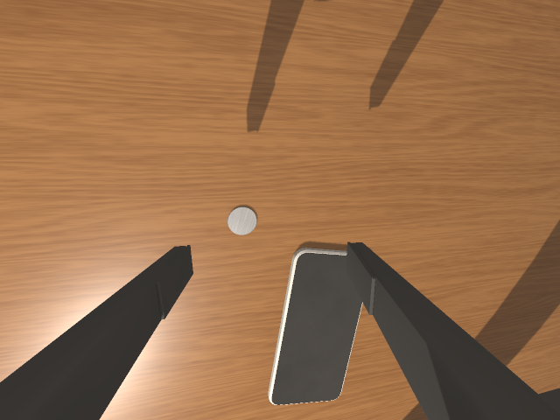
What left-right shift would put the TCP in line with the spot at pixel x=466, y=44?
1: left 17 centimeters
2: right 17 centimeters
2
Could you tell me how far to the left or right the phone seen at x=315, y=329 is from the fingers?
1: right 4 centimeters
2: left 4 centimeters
1
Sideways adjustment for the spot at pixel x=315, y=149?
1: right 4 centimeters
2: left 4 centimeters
1
